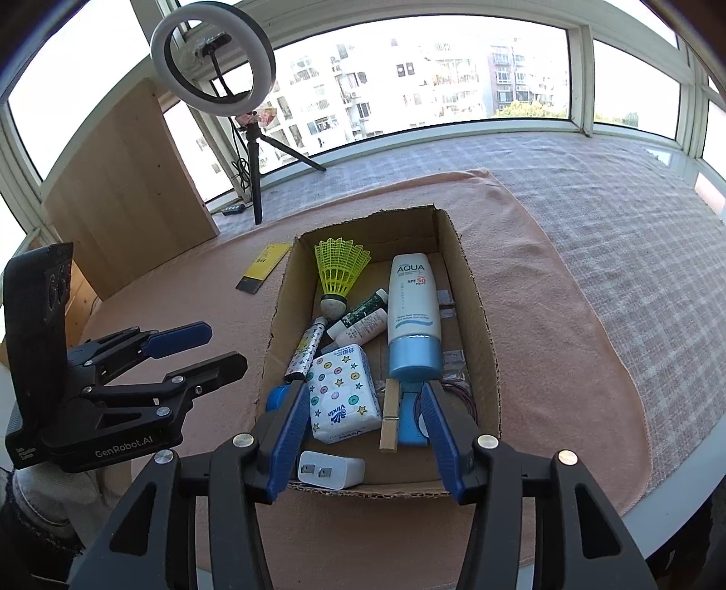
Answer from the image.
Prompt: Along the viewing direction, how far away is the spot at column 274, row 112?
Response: Looks like 40.5 cm.

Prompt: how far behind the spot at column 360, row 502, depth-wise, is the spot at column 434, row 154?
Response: It's 29.5 cm deeper.

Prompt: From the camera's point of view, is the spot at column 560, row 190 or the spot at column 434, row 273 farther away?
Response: The spot at column 560, row 190 is the farther one.

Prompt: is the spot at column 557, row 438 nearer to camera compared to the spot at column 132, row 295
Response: Yes

